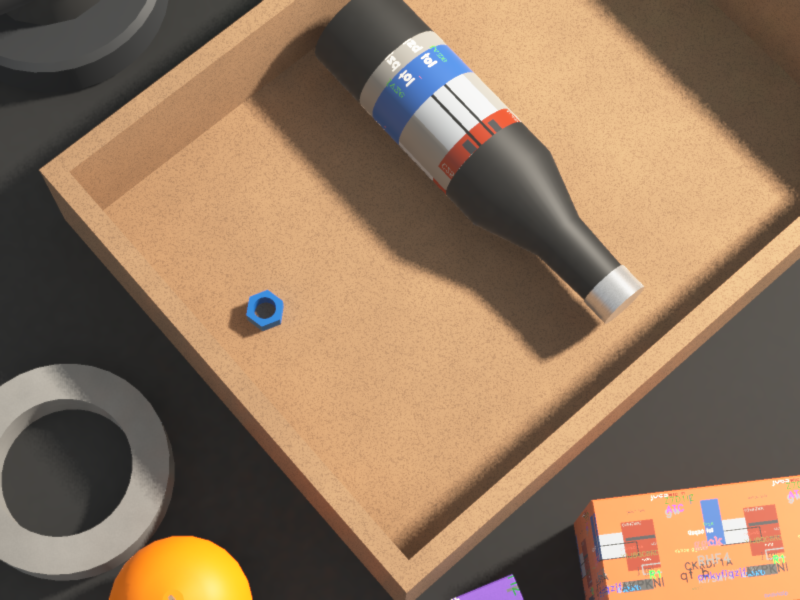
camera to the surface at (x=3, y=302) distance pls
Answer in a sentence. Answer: Its depth is about 89.0 centimetres.
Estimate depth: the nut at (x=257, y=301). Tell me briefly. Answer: 88.2 centimetres.
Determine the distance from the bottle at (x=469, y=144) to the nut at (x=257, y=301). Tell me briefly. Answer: About 15.0 centimetres, straight-line.
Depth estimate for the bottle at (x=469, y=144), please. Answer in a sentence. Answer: The bottle at (x=469, y=144) sits about 86.0 centimetres away.
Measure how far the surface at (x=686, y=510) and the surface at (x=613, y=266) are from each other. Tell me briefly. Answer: 14.5 centimetres or so.
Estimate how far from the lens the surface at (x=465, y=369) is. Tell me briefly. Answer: 88.0 centimetres from the camera.
